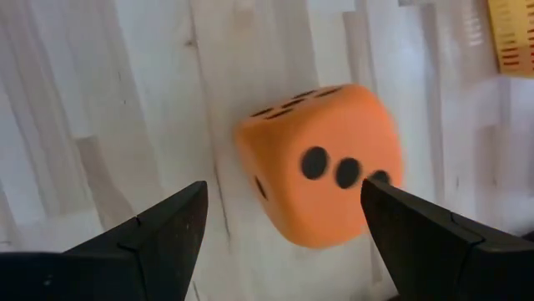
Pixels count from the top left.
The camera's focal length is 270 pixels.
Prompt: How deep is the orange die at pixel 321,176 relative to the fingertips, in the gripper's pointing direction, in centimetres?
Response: 3.2

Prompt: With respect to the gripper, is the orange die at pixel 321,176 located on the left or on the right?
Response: right

